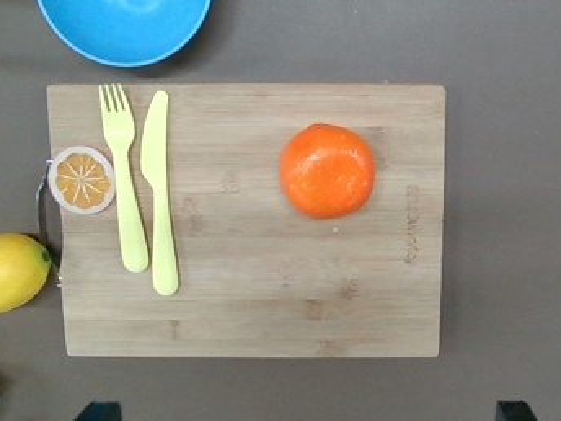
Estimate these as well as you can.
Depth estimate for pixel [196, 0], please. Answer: Its depth is about 19.7 in.
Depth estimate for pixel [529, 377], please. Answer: Its depth is about 22.1 in.
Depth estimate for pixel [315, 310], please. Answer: Its depth is about 21.8 in.
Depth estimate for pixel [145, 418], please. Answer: Its depth is about 23.8 in.
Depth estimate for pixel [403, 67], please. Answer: Its depth is about 20.4 in.
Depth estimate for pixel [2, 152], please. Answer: Its depth is about 22.3 in.
